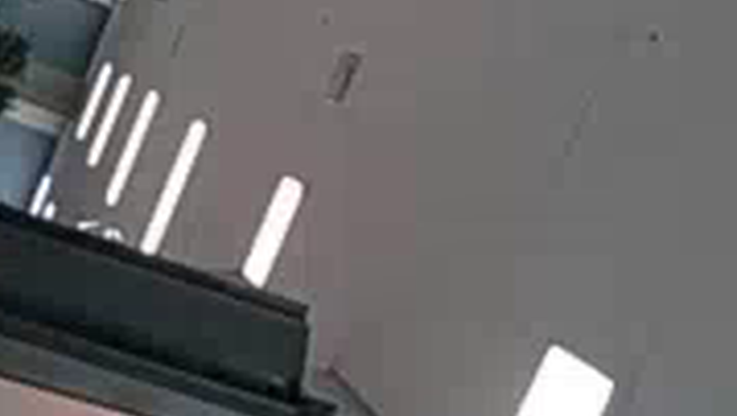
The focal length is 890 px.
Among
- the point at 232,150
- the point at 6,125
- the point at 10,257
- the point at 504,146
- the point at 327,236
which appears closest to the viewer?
the point at 10,257

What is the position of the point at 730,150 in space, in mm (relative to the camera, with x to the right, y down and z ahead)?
(814, -140, 2282)

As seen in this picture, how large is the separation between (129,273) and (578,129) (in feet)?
5.03

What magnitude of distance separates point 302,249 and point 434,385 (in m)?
1.38

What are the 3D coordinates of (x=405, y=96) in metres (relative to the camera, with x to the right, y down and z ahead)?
(0.136, -0.464, 3.791)

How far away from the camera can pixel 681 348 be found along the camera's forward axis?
2205 mm

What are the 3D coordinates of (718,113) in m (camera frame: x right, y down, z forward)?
(0.814, -0.234, 2.352)

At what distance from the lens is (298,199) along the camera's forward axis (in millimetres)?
4392

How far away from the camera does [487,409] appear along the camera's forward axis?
2.69 m

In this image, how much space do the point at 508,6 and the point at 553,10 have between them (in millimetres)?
286

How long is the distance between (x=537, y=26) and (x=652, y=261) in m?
1.06

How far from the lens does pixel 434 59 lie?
369.0cm

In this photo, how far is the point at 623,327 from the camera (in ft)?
7.79

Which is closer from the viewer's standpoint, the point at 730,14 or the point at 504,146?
the point at 730,14

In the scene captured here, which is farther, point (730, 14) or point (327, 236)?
point (327, 236)

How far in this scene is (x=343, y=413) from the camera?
309.7 centimetres

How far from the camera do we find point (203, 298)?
1.80m

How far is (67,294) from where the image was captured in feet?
5.40

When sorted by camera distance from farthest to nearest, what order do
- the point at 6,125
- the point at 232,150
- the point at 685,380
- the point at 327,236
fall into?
1. the point at 6,125
2. the point at 232,150
3. the point at 327,236
4. the point at 685,380

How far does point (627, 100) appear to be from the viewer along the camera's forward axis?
263.3 cm

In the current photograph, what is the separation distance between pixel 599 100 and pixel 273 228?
6.994ft

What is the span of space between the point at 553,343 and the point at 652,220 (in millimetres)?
418

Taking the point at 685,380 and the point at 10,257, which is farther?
the point at 685,380
